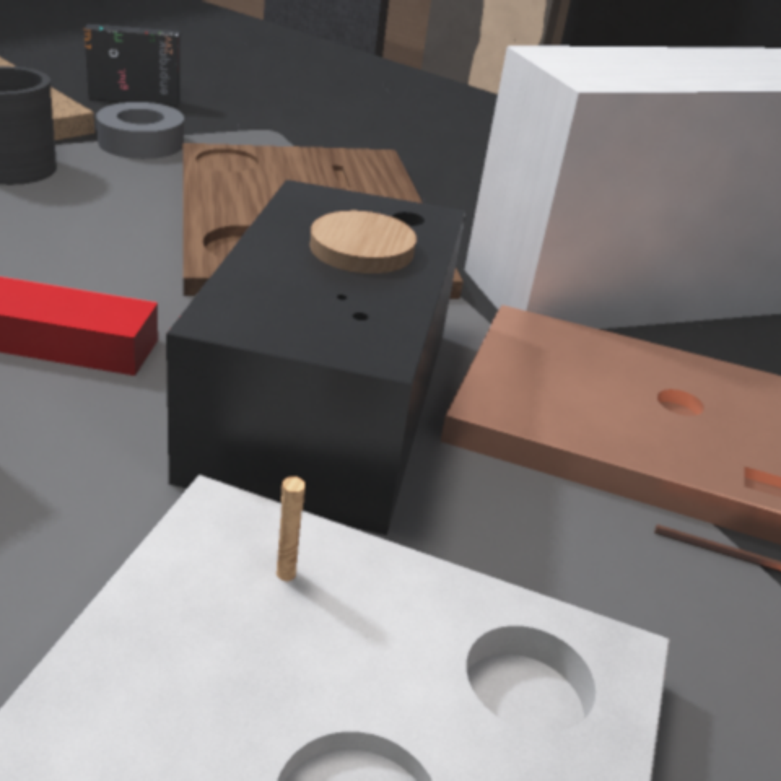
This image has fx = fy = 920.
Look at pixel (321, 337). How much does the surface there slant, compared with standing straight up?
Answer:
90°.
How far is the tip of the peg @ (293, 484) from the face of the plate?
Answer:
3.7 centimetres.
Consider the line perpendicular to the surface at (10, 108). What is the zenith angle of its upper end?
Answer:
90°.
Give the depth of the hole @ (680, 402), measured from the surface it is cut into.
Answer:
0.7 centimetres.
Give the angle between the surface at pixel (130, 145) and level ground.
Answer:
90°.
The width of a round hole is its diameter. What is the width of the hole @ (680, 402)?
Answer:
2.0 centimetres.
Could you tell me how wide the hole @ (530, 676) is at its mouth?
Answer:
3.7 centimetres.
